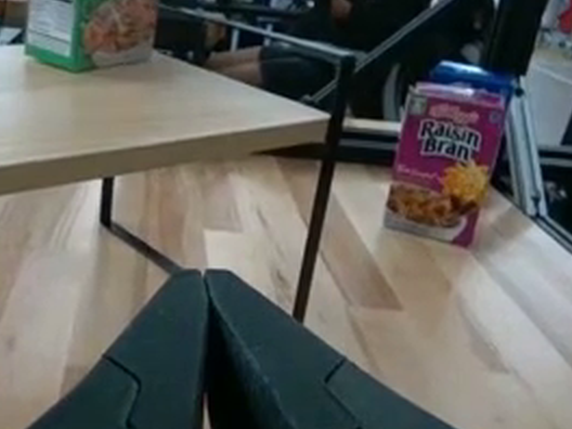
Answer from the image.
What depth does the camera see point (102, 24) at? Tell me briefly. From where the picture was taken, point (102, 24) is about 39.0 cm away.
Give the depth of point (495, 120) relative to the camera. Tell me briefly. In camera coordinates, point (495, 120) has a depth of 59.5 cm.
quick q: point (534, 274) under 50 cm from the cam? No.
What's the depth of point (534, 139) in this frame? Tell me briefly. The distance from the camera to point (534, 139) is 74.8 cm.
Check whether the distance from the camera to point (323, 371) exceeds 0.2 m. No.
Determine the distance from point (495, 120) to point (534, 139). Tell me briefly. Point (534, 139) lies at a distance from point (495, 120) of about 17.1 cm.
